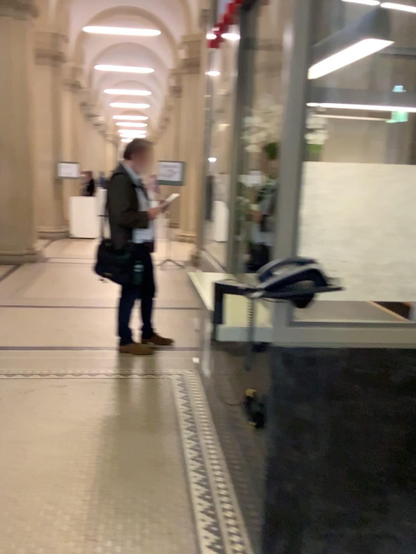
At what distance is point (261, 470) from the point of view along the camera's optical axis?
232 centimetres

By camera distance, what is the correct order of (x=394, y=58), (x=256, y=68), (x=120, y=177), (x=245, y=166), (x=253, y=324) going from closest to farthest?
(x=253, y=324), (x=256, y=68), (x=245, y=166), (x=394, y=58), (x=120, y=177)

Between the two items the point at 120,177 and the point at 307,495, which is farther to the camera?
the point at 120,177

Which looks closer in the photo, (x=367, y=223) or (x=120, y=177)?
(x=367, y=223)

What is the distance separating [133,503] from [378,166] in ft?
6.03

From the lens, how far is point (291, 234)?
6.84 ft

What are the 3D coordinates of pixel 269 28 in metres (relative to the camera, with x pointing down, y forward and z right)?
(-1.27, 3.00, 0.31)

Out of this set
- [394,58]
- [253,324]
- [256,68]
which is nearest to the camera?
[253,324]

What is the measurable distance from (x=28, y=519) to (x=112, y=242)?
2678 mm

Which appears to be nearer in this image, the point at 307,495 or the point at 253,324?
the point at 253,324

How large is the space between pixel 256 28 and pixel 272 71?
24 centimetres

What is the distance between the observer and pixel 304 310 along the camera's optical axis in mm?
2188

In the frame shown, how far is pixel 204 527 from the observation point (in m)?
2.48

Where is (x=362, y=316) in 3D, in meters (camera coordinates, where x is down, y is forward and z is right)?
(0.15, 2.19, 0.58)

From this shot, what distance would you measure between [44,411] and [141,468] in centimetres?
100

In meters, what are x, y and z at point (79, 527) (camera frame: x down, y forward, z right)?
(1.10, 2.45, -0.56)

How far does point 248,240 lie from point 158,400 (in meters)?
1.28

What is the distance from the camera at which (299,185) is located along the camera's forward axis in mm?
2066

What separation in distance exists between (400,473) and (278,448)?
1.69 feet

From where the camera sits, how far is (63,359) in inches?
187

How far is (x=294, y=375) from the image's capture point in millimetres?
2162

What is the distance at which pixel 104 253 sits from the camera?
4.82 meters

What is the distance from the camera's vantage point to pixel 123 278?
15.8 ft
